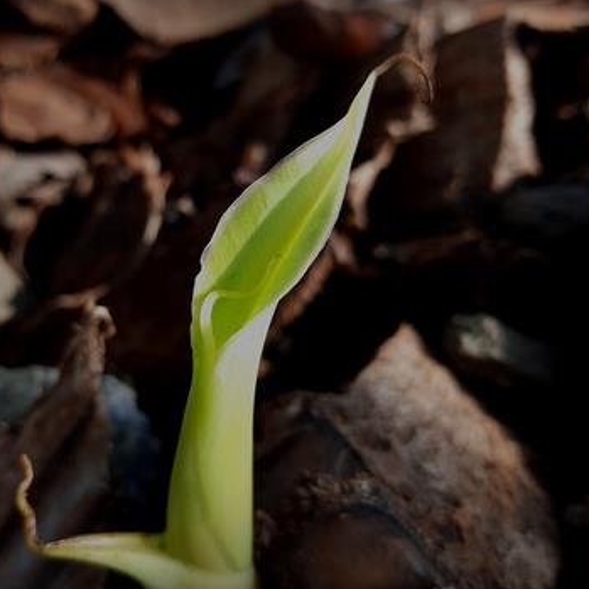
Wider than 3 cm? I mean the pale green stem at pixel 216,449. (Y/N)
N.
